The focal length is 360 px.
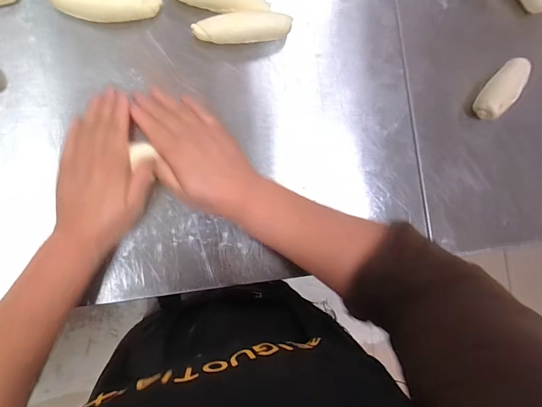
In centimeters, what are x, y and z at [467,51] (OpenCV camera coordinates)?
(24.7, -19.4, 46.6)

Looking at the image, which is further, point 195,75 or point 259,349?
point 195,75

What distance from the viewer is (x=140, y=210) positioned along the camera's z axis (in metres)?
0.35

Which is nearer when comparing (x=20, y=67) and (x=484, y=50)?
(x=20, y=67)

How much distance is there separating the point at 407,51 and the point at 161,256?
15.02 inches

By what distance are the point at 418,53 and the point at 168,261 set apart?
387mm

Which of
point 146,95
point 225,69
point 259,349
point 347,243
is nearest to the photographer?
point 259,349

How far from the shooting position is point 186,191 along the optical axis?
0.35 m

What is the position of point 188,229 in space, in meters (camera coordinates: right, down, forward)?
(-0.091, 0.027, 0.393)

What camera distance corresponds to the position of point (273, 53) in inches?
16.59

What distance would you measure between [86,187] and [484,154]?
0.47m

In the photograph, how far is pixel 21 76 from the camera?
1.156ft

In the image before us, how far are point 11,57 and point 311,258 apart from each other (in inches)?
14.71

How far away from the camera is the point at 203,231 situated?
396mm

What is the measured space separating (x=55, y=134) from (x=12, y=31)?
120mm

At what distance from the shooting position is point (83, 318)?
3.870ft

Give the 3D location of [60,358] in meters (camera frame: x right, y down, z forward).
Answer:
(-0.658, 0.480, 1.117)

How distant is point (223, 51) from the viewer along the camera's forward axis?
0.41 meters

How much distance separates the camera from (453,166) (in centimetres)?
46.4

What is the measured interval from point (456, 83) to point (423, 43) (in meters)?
0.06

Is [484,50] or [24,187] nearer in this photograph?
[24,187]

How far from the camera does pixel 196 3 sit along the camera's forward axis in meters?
0.38

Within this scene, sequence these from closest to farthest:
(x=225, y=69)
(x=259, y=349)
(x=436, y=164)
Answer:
(x=259, y=349)
(x=225, y=69)
(x=436, y=164)
